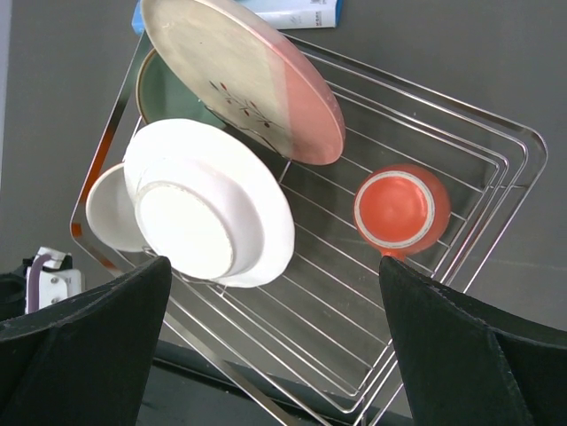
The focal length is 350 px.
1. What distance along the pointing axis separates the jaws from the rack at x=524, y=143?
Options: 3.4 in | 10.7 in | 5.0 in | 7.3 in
7.3 in
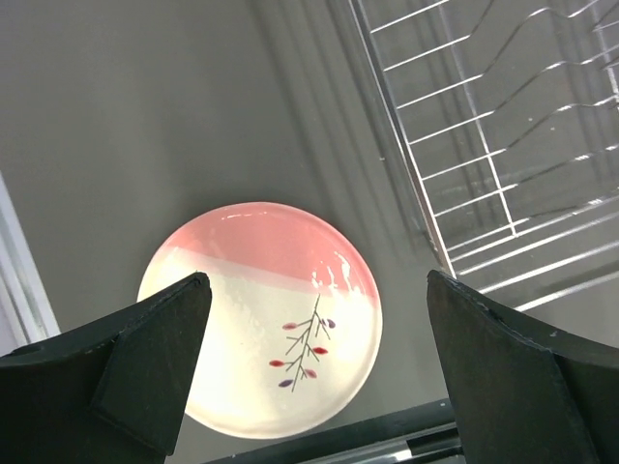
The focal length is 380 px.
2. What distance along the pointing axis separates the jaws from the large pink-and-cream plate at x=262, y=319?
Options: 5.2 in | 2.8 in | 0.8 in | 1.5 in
2.8 in
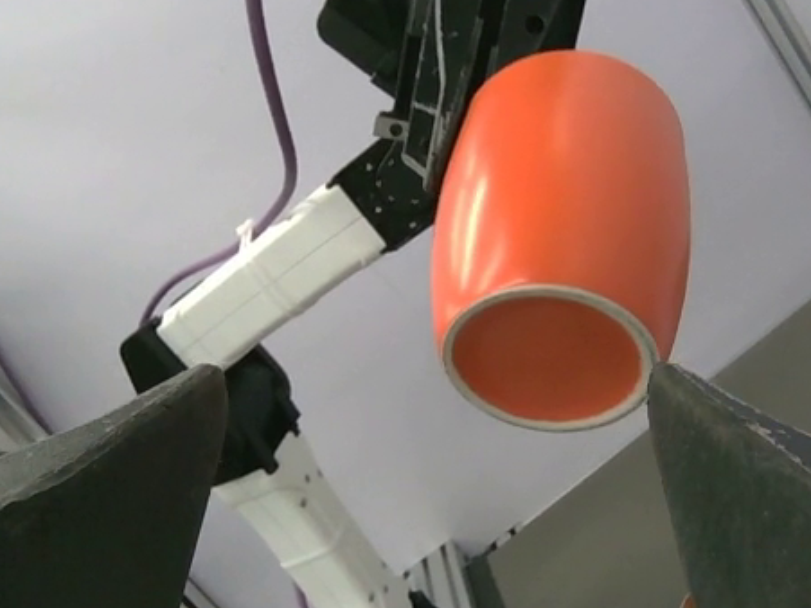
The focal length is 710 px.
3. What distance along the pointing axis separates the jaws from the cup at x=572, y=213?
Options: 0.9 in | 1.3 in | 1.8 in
1.8 in
